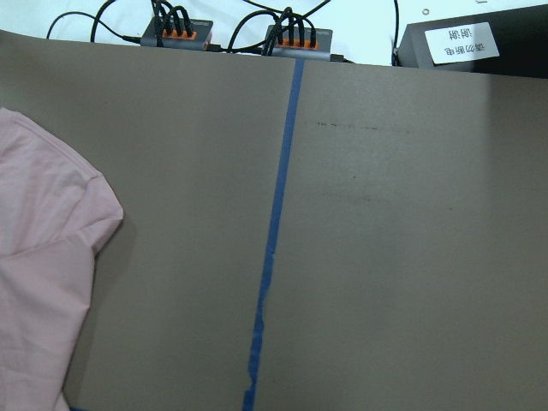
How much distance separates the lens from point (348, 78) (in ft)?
1.458

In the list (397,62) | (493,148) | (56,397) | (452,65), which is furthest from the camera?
(397,62)

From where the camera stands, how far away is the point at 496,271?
1.251ft

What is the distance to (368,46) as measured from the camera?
56.8 cm

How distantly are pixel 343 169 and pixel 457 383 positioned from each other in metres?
0.228

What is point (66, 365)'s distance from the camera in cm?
37.9

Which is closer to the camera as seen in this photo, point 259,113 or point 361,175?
point 361,175

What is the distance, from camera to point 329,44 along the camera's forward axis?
54.4 centimetres

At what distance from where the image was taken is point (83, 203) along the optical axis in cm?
42.7

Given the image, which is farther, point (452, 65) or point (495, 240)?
point (452, 65)

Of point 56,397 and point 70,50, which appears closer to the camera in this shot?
point 56,397

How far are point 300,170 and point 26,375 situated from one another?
338 mm

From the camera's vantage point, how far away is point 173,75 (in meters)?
0.461

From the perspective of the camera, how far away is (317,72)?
44.9 centimetres

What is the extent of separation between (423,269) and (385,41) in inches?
13.74

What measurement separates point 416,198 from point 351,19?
32.2cm

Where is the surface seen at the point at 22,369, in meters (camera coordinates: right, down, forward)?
(-0.248, 0.162, 0.387)

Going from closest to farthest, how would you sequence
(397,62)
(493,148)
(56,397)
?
1. (56,397)
2. (493,148)
3. (397,62)

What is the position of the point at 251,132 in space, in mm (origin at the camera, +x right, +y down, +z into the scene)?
(-26, -79, 436)

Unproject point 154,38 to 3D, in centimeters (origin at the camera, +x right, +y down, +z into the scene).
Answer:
(-16.9, -23.4, 55.6)

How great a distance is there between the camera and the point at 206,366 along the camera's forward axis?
0.377m

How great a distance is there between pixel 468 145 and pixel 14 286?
0.498 meters

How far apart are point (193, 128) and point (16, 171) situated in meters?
0.206
